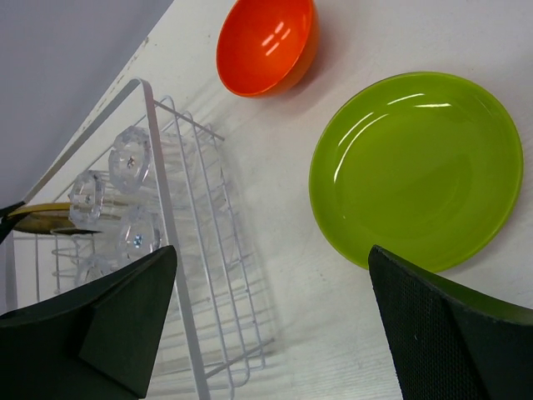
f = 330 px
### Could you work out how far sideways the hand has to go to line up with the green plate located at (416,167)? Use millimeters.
The side offset from the fingertips to the green plate located at (416,167) works out to 111 millimeters to the right.

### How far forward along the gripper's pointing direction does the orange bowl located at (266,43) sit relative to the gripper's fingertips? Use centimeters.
Depth-wise, along the approach, the orange bowl located at (266,43) lies in front of the fingers by 26.0 centimeters.

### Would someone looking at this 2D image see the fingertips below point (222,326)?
No.

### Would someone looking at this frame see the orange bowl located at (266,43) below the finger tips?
No.

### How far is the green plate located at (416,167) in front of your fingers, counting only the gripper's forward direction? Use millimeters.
Ignoring sideways offset, the green plate located at (416,167) is ahead of the fingertips along the gripper's axis by 101 millimeters.

